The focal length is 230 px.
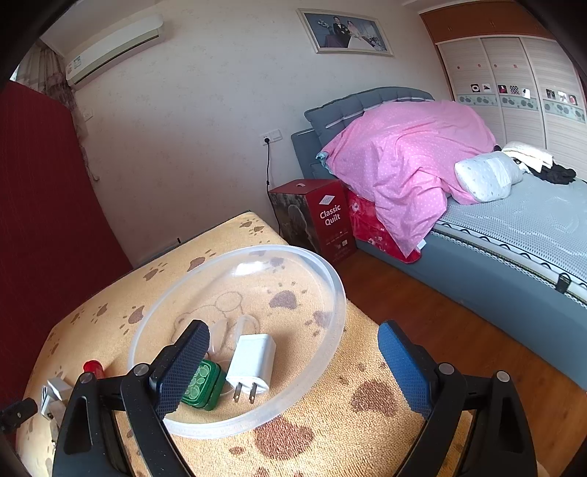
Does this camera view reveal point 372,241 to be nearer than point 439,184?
No

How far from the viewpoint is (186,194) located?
143.3cm

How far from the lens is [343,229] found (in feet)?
4.556

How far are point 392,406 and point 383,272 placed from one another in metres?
1.201

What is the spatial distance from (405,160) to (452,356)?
2.785ft

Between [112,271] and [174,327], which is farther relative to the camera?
[112,271]

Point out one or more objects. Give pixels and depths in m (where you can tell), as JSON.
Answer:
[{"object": "white charger", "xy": [252, 361], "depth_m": 0.151}, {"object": "clear plastic bowl", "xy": [330, 279]}, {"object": "green case", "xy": [206, 385], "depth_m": 0.142}]

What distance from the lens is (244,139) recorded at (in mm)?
1456

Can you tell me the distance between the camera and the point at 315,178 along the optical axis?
157.1cm

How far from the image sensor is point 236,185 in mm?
1550

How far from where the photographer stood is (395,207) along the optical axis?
38.92 inches

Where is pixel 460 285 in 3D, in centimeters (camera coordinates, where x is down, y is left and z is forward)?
(11.9, -74.0, 81.0)

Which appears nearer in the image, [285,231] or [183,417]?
[183,417]

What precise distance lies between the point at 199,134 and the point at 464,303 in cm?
187.6

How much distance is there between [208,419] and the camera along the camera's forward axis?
0.133 metres

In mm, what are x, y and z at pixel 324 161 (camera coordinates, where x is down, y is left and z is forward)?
(-665, -200, 1438)

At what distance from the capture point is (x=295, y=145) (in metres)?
1.591

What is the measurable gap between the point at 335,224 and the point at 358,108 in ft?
3.348
